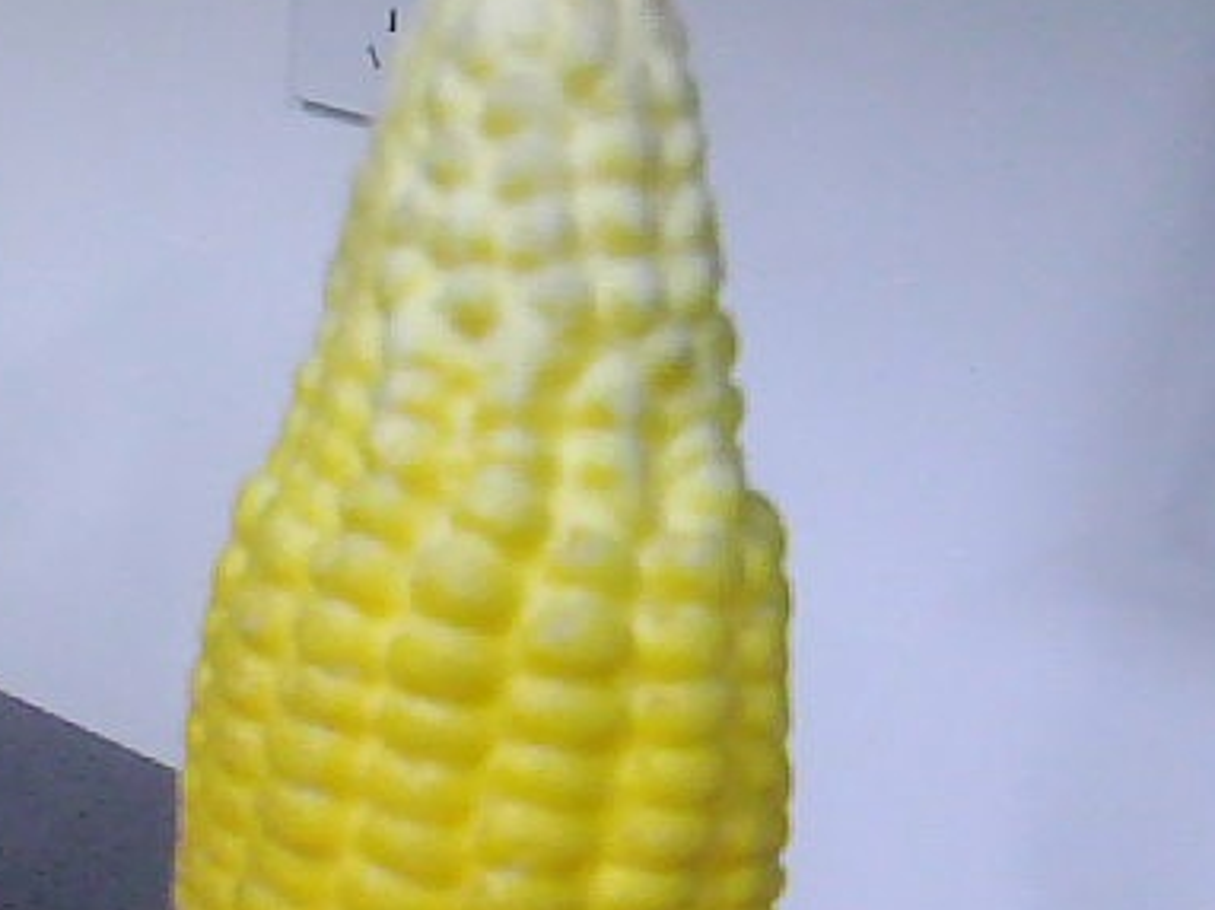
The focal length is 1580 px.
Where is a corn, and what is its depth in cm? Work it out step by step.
Pixel: (485, 828)
Opposite edges: (196, 705), (783, 745)
Size in the image = √((783 − 196)² + (745 − 705)²) = 588 px
True size ≈ 3.7 cm
Depth = focal length × true size / size in the image = 1580 × 3.7 / 588 = 9.9 cm
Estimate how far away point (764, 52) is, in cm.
55.4
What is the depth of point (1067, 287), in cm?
53.9
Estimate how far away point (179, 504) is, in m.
0.77
